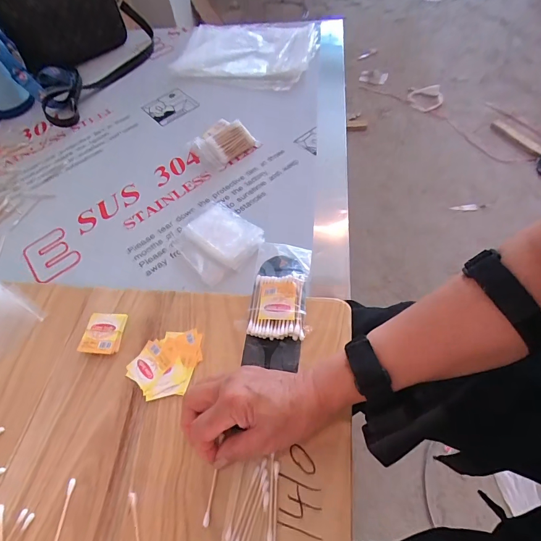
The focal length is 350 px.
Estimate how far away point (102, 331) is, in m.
0.390
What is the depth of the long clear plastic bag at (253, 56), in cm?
79.0
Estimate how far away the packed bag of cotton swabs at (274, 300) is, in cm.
40.2
